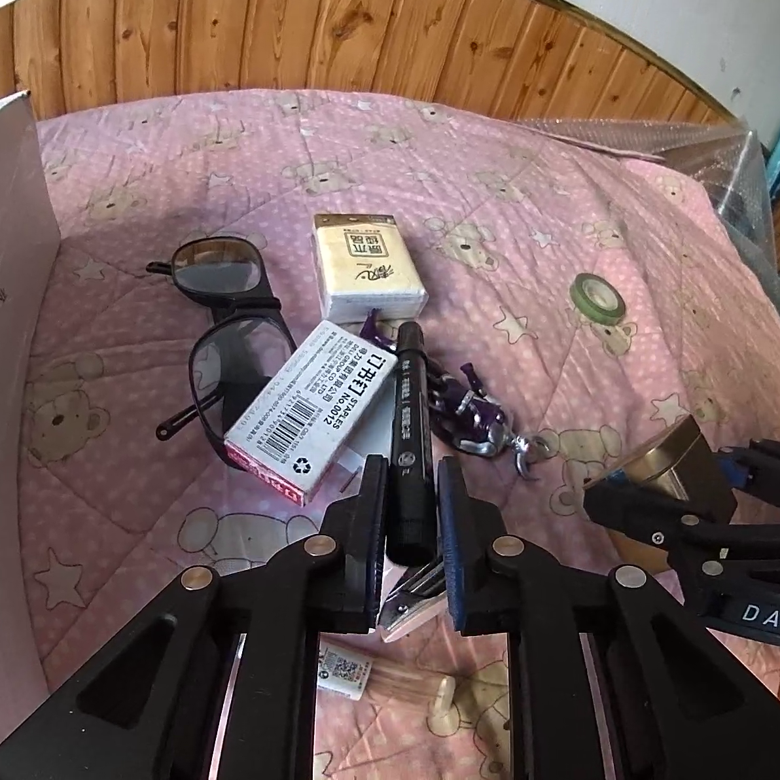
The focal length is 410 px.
Check whether the width of the small cream box at x=365, y=267 is under 40mm. Yes or no?
No.

What's the length of the vector from the small cream box at x=365, y=267 to the black marker at x=412, y=495? I need it in mm. Number only.
138

